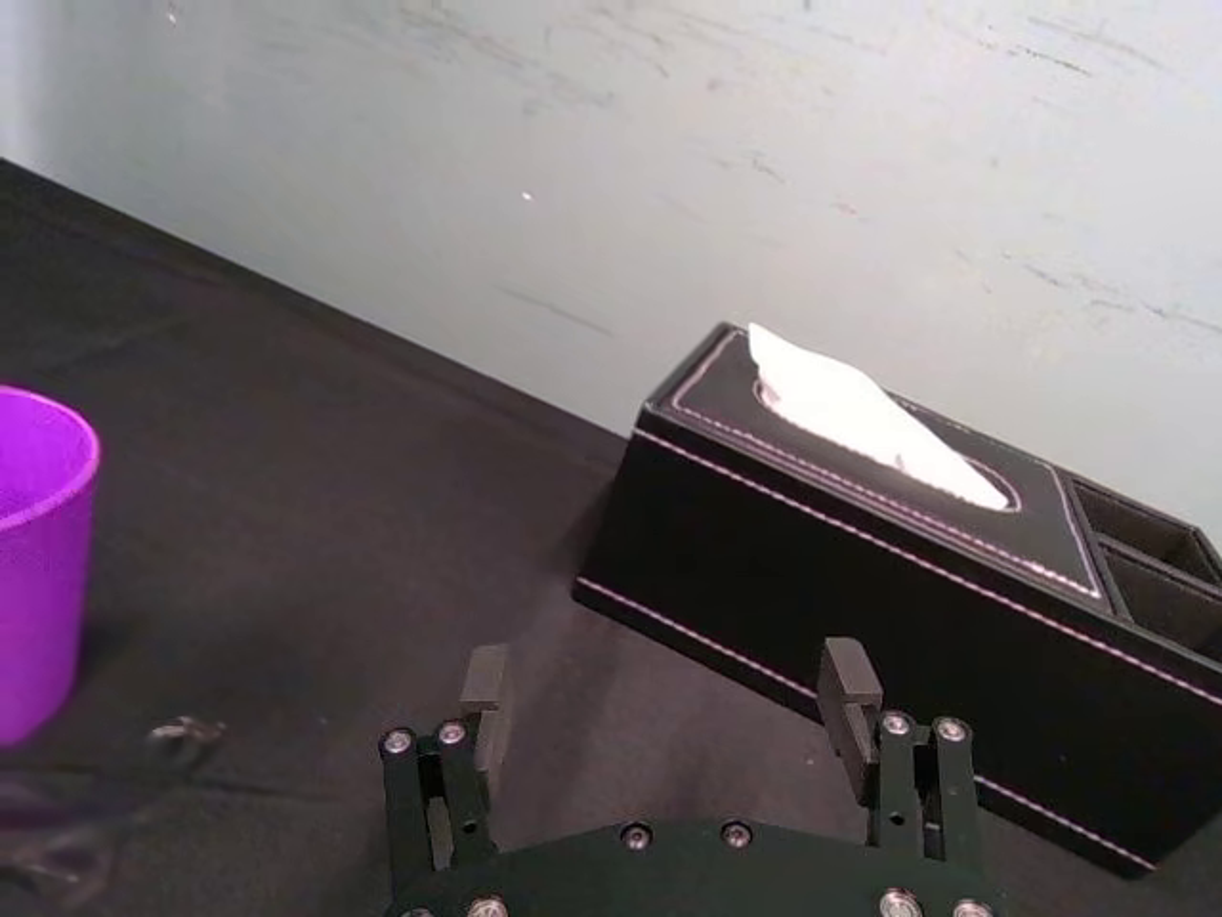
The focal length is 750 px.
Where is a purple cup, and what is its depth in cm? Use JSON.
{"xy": [35, 554], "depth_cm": 16.8}
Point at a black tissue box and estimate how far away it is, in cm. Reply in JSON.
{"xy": [869, 575], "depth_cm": 26.2}
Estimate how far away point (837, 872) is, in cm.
11.5
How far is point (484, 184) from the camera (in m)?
0.678
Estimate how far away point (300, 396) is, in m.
0.376
